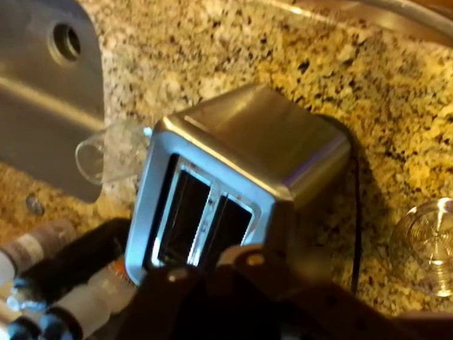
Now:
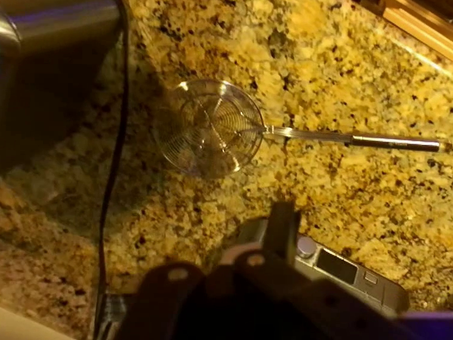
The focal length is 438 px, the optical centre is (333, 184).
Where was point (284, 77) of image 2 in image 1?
out of view
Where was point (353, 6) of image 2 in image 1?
out of view
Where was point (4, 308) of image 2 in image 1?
out of view
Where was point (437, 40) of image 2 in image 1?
out of view
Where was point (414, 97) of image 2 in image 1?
out of view
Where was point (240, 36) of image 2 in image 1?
out of view
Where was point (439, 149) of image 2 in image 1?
out of view
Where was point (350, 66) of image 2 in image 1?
out of view
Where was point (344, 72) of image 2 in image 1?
out of view
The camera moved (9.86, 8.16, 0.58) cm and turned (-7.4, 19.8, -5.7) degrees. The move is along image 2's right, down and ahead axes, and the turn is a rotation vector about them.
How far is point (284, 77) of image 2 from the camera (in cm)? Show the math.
In image 1: out of view, so can't triangulate
Estimated depth ≈ 58.1 cm
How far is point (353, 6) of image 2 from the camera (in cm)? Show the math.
In image 1: out of view, so can't triangulate
Estimated depth ≈ 53.5 cm
